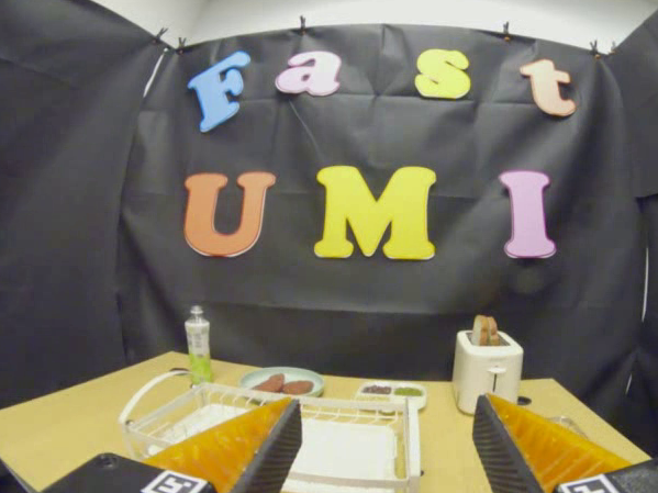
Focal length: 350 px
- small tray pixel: (390, 392)
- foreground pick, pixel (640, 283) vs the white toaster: The white toaster.
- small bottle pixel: (197, 344)
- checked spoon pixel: Not in the image.
